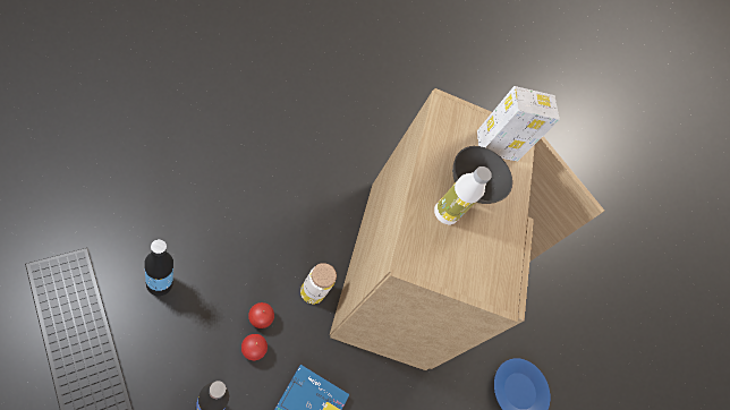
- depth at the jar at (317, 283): 133 centimetres.
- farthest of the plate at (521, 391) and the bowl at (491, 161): The plate.
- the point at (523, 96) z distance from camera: 113 centimetres.
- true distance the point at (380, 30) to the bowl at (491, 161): 96 centimetres.
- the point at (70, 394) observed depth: 118 centimetres.
